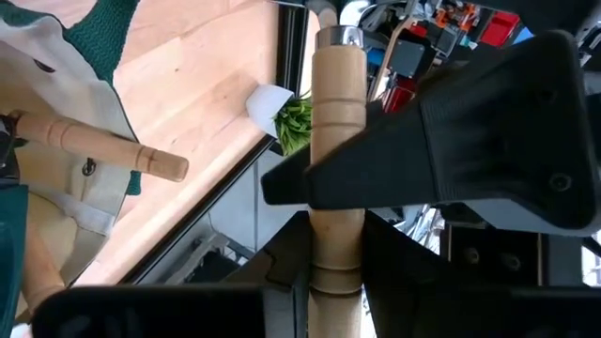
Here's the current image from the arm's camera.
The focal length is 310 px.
Give the pixel coordinates of a handle.
(x=334, y=253)
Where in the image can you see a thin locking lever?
There isn't a thin locking lever in this view.
